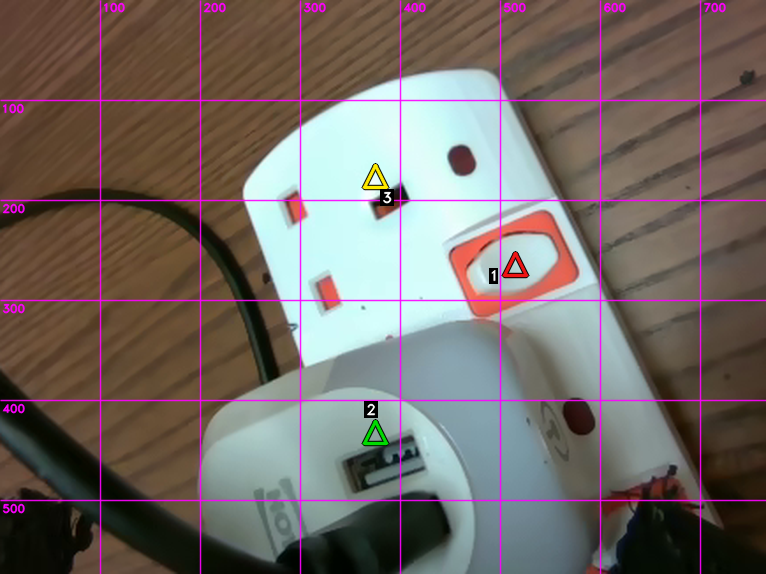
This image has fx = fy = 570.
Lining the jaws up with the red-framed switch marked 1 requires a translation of 0.032 metres right and 0.034 metres up.
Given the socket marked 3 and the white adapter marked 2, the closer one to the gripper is the white adapter.
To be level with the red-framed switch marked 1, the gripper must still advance 0.034 metres.
